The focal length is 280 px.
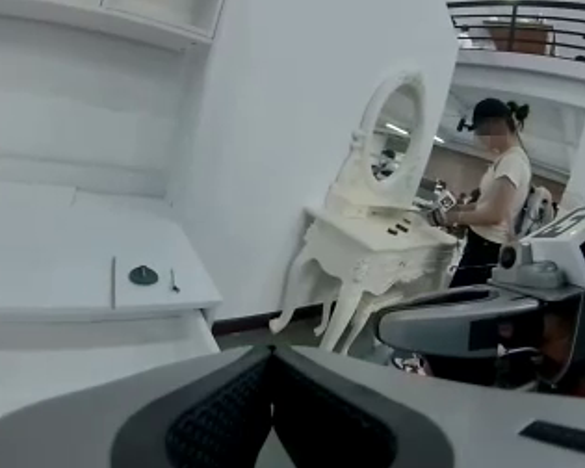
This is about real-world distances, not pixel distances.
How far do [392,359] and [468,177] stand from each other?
3.946 metres

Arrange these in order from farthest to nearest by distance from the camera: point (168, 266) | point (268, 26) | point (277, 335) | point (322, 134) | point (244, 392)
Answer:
point (277, 335)
point (322, 134)
point (268, 26)
point (168, 266)
point (244, 392)

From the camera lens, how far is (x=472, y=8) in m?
3.051

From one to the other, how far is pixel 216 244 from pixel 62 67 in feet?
2.853

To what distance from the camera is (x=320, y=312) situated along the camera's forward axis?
6.114 ft

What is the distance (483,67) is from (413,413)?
448.7 cm

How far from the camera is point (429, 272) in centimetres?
156.3

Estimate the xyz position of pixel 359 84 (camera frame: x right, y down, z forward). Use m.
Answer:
(0.339, -0.728, 1.257)

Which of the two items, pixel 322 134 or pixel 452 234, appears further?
pixel 452 234

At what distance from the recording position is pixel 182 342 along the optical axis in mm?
547

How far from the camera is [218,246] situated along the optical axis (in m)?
1.194

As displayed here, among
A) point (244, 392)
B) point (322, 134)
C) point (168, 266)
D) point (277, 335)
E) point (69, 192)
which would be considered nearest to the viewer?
point (244, 392)

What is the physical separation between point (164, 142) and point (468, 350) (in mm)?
974

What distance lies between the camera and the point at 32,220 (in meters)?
0.506

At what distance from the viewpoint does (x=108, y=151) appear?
2.535 ft

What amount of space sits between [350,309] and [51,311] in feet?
3.565

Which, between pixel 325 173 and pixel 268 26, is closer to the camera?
pixel 268 26

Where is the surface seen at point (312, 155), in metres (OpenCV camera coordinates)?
(0.098, -0.368, 1.278)

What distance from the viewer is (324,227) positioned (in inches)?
52.31

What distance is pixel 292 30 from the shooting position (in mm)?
946

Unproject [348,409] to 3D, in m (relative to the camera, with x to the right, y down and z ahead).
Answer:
(0.015, 0.045, 0.067)

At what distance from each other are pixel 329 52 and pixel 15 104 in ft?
3.927

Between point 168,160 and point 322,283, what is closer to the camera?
point 168,160
